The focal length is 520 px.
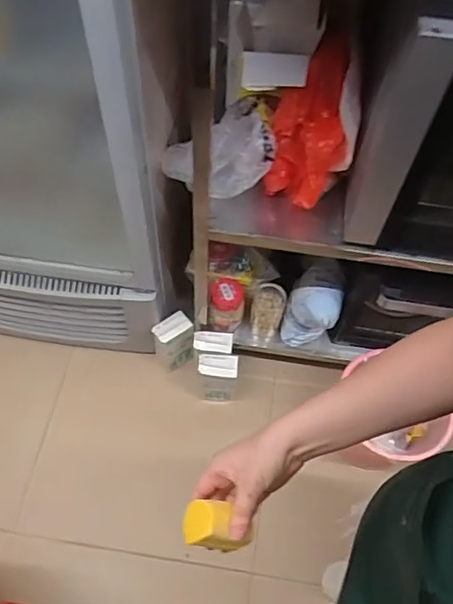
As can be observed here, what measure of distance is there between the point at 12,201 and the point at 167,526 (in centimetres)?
89.2

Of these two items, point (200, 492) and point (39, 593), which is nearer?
point (200, 492)

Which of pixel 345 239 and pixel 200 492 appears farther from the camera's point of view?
pixel 345 239

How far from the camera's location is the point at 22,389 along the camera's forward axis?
151.2 cm

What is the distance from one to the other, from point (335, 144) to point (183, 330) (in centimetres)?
69.4

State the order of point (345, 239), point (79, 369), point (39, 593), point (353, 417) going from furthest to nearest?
point (79, 369) → point (39, 593) → point (345, 239) → point (353, 417)

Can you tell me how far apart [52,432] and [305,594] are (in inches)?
30.07

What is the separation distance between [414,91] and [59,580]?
131.3cm

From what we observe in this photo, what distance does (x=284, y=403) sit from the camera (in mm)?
1532

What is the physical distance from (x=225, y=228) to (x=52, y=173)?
1.218ft

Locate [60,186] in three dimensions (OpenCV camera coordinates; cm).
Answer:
(-34.7, -24.1, 108.3)

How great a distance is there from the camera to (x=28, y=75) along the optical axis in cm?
88.0

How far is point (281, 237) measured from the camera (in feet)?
3.42

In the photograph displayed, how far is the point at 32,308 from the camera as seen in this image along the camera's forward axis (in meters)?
1.40

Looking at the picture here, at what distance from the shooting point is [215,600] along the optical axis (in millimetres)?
1288

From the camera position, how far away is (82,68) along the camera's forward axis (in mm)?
834

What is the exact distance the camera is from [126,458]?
1.41 meters

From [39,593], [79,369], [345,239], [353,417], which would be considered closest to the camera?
[353,417]

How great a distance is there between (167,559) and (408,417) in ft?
3.43

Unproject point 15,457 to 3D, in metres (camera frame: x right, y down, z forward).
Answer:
(-0.589, 0.434, 1.443)

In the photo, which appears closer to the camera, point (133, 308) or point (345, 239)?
point (345, 239)

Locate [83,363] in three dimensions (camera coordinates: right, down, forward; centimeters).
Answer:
(-41.1, 17.6, 148.4)

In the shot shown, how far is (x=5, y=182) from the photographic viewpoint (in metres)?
1.09
